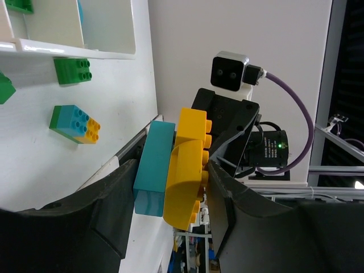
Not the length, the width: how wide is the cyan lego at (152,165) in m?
0.018m
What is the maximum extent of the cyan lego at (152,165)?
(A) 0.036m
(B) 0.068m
(B) 0.068m
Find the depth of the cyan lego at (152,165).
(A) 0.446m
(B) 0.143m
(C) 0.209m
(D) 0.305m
(B) 0.143m
